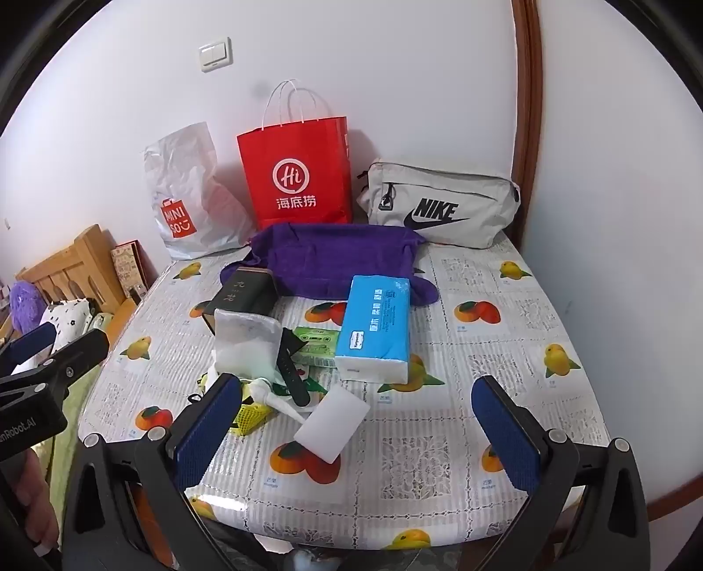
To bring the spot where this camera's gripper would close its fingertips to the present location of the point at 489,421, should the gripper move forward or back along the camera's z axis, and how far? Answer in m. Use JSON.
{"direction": "back", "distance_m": 0.046}

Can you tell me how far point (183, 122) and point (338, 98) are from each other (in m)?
0.437

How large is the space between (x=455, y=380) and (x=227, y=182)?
739 mm

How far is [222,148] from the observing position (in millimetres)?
589

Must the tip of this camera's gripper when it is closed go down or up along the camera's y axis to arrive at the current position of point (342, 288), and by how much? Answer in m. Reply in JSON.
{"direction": "up", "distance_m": 0.053}

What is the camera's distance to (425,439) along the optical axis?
0.280 metres

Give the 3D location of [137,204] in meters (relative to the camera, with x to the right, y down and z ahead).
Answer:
(-0.747, -0.323, 0.653)

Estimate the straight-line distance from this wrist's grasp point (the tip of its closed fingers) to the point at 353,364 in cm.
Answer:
19.9

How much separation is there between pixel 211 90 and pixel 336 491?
872 millimetres

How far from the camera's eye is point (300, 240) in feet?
2.024

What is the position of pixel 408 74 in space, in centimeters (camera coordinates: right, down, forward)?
(12.6, -54.9, 48.6)

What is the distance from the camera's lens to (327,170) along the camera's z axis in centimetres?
53.2

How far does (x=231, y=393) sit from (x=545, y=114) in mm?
833

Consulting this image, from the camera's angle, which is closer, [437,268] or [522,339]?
[522,339]

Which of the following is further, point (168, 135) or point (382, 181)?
point (382, 181)

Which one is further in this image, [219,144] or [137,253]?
[137,253]

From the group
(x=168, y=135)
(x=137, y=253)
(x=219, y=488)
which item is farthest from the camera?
(x=137, y=253)

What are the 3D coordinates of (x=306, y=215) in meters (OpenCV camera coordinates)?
(-0.119, -0.197, 0.608)

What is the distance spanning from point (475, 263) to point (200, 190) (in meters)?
0.613

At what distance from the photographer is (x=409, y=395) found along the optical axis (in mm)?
326

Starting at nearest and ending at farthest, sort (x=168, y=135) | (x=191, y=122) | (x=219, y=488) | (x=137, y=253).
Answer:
(x=219, y=488) → (x=168, y=135) → (x=191, y=122) → (x=137, y=253)

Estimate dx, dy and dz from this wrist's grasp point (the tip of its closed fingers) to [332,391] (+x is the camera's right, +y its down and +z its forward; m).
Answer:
(-0.029, 0.067, 0.162)

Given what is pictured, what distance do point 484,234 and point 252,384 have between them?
546 millimetres

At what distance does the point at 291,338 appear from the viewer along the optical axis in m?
0.373

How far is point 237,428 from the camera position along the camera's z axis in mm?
285

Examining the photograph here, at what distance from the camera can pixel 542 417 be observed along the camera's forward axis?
274mm

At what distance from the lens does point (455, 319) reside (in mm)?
420
